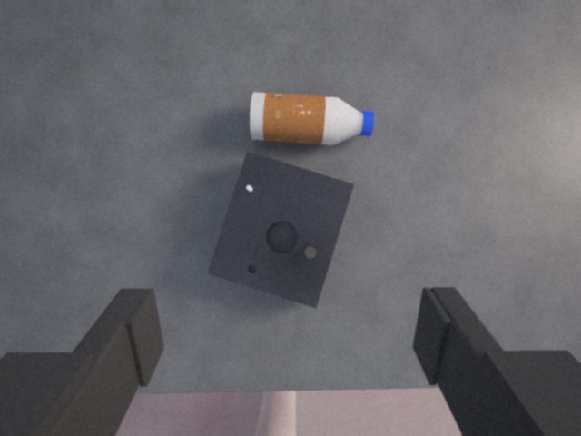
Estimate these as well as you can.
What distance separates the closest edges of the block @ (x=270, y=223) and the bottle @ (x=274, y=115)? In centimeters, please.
~2.2 centimetres

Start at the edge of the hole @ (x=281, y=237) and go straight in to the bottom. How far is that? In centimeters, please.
~2.5 centimetres

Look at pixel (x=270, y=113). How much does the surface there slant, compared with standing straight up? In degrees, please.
~79°

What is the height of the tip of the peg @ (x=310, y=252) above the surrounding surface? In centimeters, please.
~1.2 centimetres

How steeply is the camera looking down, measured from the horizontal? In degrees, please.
~87°

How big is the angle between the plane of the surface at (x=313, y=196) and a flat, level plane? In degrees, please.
~0°

